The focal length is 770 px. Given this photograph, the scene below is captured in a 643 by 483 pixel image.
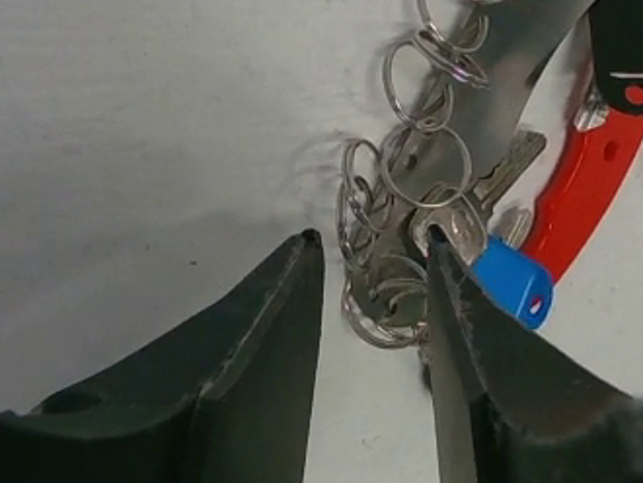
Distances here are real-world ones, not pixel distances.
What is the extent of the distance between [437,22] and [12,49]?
0.327 ft

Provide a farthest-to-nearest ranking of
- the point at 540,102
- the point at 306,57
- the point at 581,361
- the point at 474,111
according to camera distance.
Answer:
the point at 581,361 → the point at 540,102 → the point at 474,111 → the point at 306,57

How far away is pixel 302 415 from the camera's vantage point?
130mm

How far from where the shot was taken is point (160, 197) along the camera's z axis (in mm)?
162

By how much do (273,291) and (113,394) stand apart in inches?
1.52

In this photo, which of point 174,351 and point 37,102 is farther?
point 37,102

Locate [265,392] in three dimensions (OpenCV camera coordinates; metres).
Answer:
(-0.006, 0.018, 0.096)

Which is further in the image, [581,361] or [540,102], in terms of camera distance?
[581,361]

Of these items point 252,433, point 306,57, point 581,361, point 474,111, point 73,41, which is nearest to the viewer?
point 252,433

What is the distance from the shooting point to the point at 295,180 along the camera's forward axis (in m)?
0.179

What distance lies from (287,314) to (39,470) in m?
0.065

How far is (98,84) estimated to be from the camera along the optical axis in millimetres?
148

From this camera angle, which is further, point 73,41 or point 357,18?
point 357,18

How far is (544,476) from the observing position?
0.144ft

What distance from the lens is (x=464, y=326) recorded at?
9.8 centimetres

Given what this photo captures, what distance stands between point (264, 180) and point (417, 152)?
0.043 metres

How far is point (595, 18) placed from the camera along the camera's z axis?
8.26 inches

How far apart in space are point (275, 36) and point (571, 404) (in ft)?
0.378

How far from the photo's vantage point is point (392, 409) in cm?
22.2

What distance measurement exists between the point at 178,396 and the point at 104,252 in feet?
0.283

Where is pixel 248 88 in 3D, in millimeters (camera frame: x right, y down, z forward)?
(-16, -33, 165)

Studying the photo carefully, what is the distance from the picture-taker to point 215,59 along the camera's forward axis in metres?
0.159

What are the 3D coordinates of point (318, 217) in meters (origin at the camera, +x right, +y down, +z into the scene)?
(0.000, -0.006, 0.186)
